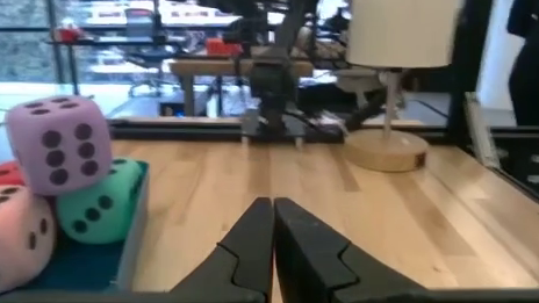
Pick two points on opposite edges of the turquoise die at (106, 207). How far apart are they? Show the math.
Actual span ≈ 9.2 cm
Opposite edges: (66, 234), (138, 187)
Apparent span = √((138 - 66)² + (234 - 187)²) = 86 px
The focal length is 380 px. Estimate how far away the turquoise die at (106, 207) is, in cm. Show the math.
Depth = focal length × actual span / apparent span = 380 × 9.2 / 86 = 40.7 cm
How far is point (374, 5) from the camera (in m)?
0.556
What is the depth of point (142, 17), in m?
4.456
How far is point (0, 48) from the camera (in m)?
4.678
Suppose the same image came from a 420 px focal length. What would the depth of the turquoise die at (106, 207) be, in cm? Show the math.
Depth = focal length × actual span / apparent span = 420 × 9.2 / 86 = 44.9 cm
